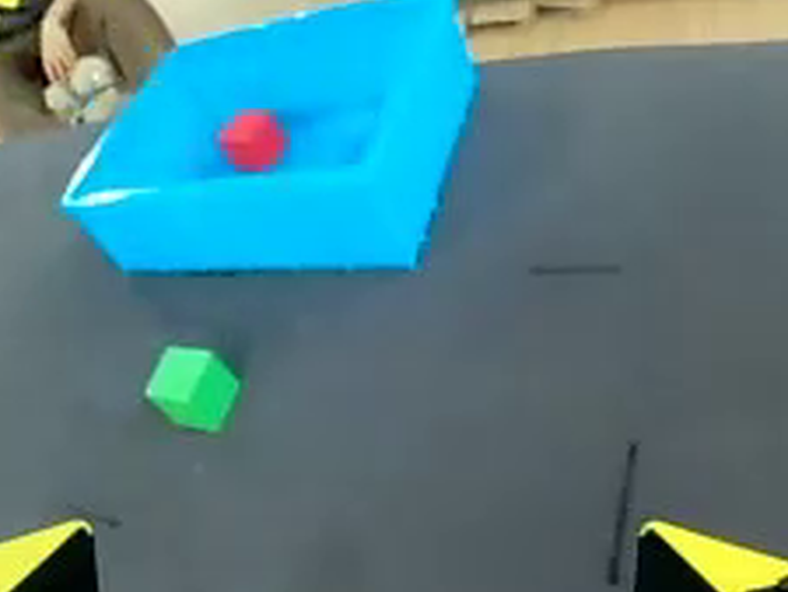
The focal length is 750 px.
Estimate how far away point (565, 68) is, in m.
0.453
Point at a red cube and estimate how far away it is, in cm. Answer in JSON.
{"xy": [257, 145], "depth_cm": 47.4}
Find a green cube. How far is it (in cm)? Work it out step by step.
Location: (194, 383)
Edges: (156, 368), (234, 408)
Size in the image = sqrt((234 - 156)^2 + (408 - 368)^2) = 88 px
Actual size ≈ 4.5 cm
Distance = focal length * actual size / size in the image = 750 * 4.5 / 88 = 38.4 cm
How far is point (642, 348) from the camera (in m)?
0.305
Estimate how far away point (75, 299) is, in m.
0.492
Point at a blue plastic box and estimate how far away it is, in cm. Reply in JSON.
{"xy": [316, 215], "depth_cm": 37.0}
